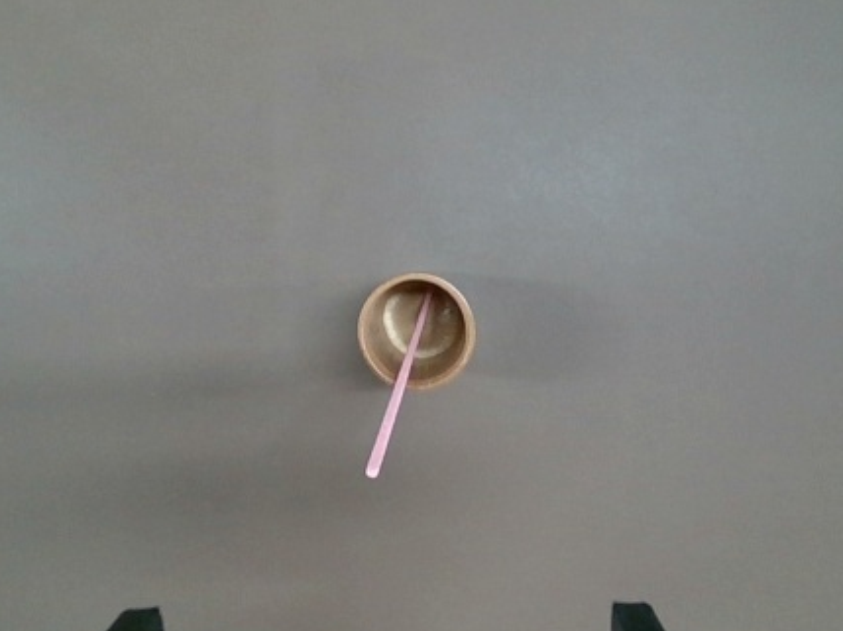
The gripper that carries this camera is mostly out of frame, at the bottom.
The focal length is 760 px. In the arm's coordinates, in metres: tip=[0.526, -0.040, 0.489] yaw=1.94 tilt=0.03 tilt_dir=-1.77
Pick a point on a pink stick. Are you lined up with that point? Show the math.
Pink stick: pixel (401, 378)
Going straight down, the gripper lands at: (436, 365)
Offset right in the picture ≈ -0.024 m
Offset up in the picture ≈ -0.007 m
Picture right, in the arm's axes = (cos(yaw), sin(yaw)) = (cos(1.94), sin(1.94)) = (-0.361, 0.933)
Picture up, in the arm's axes = (-sin(yaw), cos(yaw)) = (-0.933, -0.361)
Move = offset right × picture right + offset up × picture up = -0.024 × (-0.361, 0.933) + (-0.007) × (-0.933, -0.361) = (0.015, -0.020) m
Target = tip + move = (0.526, -0.040) + (0.015, -0.020) = (0.541, -0.060) m
Distance to move = √(0.015² + (-0.020)²) = 0.025 m
Lined up (within 0.02 m)? 0.025 ≥ 0.02, so no
